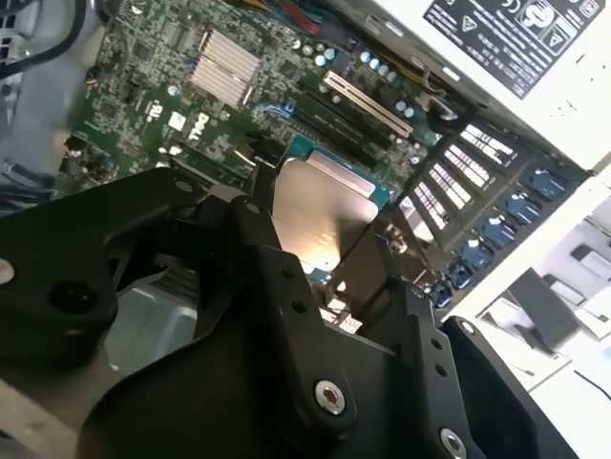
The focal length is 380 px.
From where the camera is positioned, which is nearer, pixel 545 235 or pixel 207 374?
pixel 207 374

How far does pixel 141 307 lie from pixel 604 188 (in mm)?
400

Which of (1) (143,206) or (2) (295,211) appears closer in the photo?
(1) (143,206)

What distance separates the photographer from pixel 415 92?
0.319m

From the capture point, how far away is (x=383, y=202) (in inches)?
5.82

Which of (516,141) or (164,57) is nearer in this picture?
(516,141)

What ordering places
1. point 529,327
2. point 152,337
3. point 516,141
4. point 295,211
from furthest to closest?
1. point 529,327
2. point 152,337
3. point 516,141
4. point 295,211

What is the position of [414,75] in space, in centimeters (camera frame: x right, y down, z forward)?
(8.8, -12.2, 30.0)

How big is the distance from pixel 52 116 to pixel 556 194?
1.334ft

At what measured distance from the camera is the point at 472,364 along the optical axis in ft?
0.335

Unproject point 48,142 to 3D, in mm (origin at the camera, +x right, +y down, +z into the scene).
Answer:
(-243, -82, 354)

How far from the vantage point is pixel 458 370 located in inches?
4.09

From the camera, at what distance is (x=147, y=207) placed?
0.306ft

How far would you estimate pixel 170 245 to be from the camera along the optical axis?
0.342 feet

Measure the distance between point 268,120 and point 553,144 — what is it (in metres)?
0.217

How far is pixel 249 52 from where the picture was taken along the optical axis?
305 mm

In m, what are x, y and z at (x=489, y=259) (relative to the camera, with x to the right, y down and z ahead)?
(0.121, 0.020, 0.247)

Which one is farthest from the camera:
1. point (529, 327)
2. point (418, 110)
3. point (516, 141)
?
point (529, 327)

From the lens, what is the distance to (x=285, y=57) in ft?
1.007

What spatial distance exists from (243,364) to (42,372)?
0.032 meters

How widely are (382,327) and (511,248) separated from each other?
6.26 inches

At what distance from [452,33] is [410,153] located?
0.182 meters

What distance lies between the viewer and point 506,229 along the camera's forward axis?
9.47 inches
